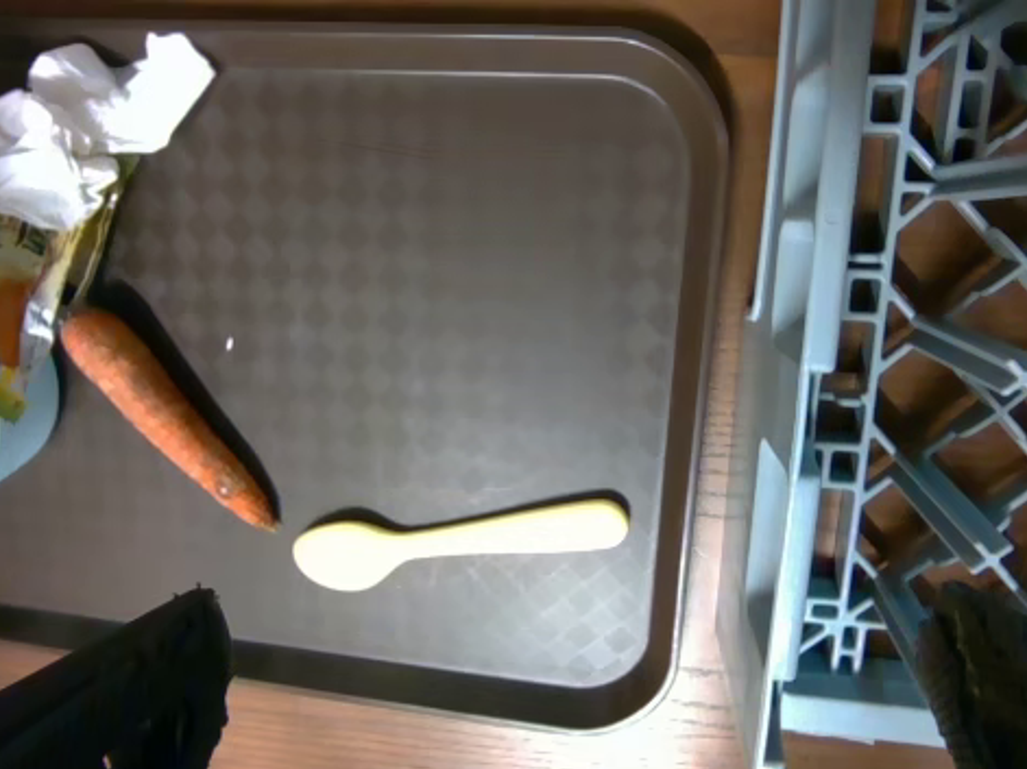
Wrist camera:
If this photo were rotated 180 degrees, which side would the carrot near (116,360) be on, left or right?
right
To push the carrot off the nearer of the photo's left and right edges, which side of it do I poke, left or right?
right
